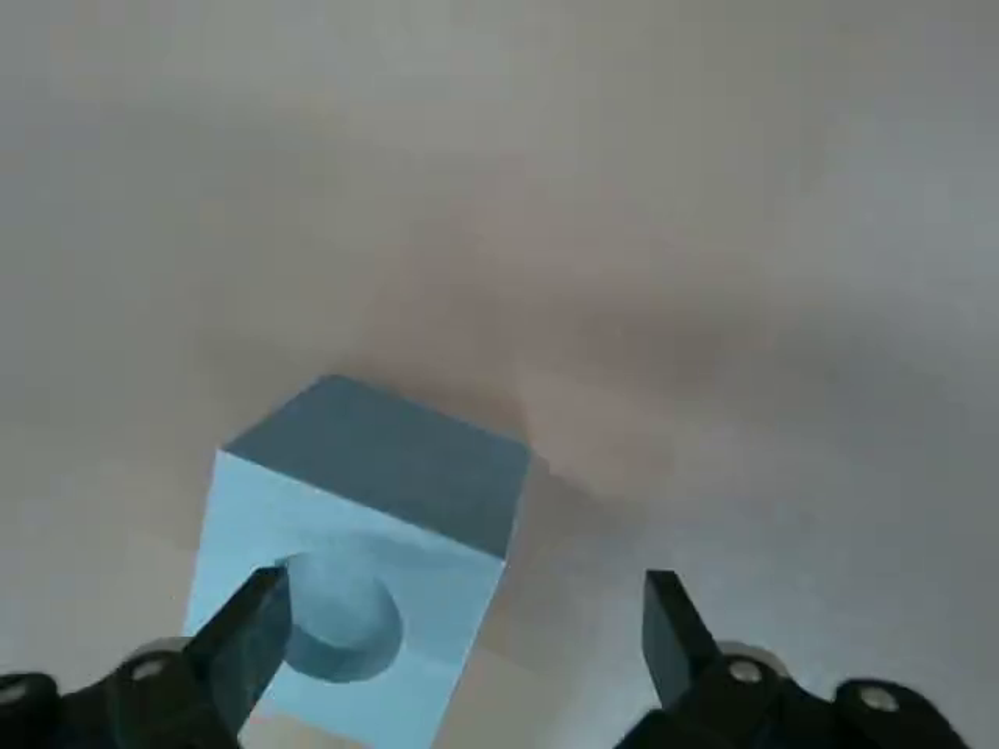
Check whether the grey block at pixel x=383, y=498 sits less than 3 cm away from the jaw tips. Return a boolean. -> False
